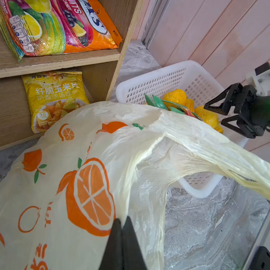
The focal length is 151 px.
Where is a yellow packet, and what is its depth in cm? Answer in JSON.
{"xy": [56, 100], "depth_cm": 32.8}
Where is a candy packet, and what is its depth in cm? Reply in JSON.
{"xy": [59, 25], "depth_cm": 19.0}
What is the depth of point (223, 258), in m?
0.338
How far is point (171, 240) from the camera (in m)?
0.317
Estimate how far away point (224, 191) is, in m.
0.425
